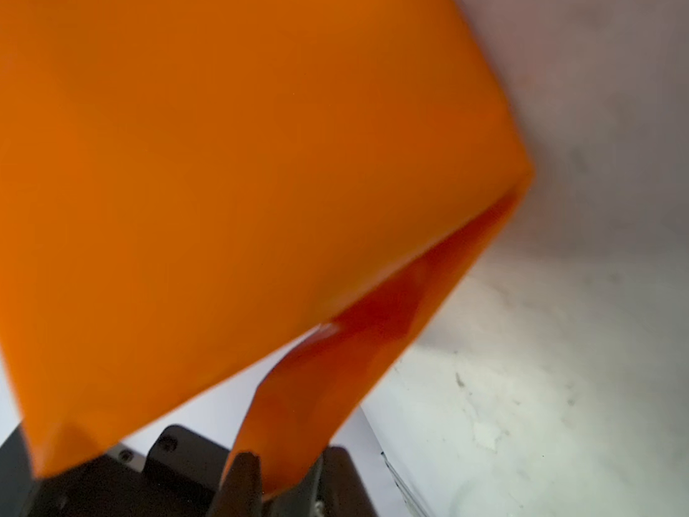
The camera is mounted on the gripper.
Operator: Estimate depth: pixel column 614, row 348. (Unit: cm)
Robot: 8
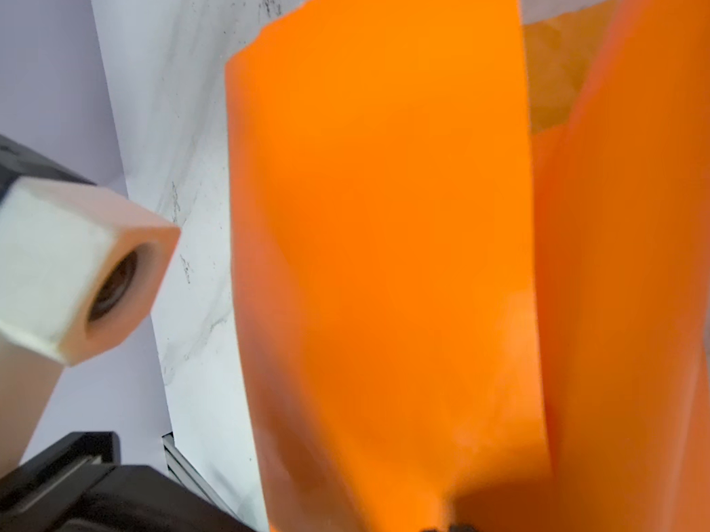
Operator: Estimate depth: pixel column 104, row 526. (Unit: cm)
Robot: 13
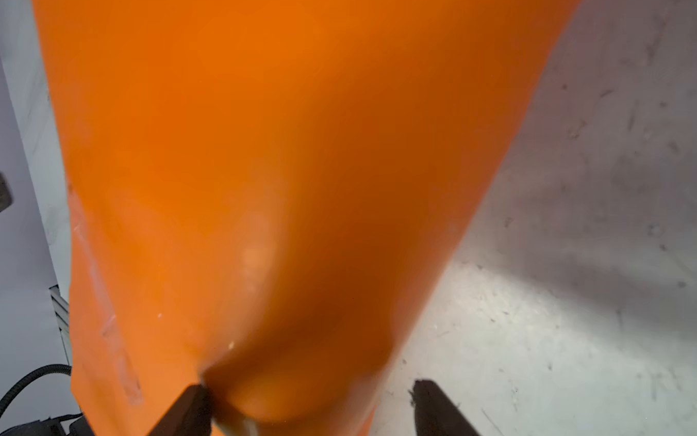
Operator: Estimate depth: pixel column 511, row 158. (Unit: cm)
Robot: 12
